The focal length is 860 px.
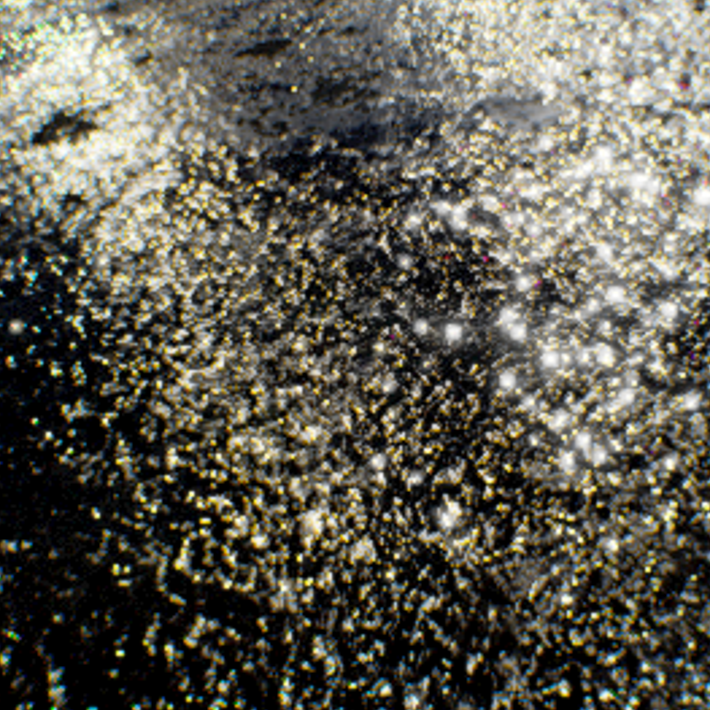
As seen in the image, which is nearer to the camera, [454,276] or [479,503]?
[479,503]

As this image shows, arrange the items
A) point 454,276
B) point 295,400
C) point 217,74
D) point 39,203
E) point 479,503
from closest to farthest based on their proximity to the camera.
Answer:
point 479,503 → point 295,400 → point 454,276 → point 39,203 → point 217,74

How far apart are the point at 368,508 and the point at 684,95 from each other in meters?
1.33

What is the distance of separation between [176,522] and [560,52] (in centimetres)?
171

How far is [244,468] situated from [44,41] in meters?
2.88

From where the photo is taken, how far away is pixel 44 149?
2.41 m

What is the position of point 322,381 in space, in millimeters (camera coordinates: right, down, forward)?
(-46, 39, 1310)

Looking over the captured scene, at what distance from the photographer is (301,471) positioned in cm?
116

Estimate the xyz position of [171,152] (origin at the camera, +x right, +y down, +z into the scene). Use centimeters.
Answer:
(-46, -52, 221)

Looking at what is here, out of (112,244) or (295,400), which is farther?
(112,244)

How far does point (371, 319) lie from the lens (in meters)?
1.42

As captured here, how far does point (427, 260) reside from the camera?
5.03ft

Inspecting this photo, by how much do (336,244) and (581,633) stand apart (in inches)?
37.5

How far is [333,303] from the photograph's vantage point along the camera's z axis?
1.48m

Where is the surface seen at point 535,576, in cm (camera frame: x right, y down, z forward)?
(20, 24, 95)

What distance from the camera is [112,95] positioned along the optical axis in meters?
2.71

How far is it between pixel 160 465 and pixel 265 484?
0.56 feet

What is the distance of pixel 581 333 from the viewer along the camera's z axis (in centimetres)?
127

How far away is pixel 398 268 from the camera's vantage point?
1530 mm

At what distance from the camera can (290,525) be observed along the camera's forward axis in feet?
3.57

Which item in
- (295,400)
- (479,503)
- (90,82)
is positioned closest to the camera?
(479,503)

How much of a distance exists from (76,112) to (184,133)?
530 millimetres

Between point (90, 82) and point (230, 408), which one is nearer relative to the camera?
point (230, 408)
